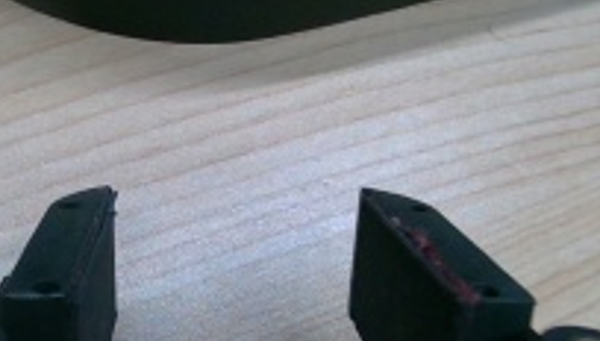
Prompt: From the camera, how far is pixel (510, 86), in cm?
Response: 17.0 cm

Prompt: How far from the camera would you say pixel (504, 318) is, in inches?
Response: 2.9 in

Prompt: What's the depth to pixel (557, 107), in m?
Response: 0.170 m

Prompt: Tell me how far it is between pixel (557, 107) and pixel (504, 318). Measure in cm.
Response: 10.8 cm

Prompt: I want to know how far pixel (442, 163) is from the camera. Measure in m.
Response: 0.151 m

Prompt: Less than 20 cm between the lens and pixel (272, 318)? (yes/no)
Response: Yes

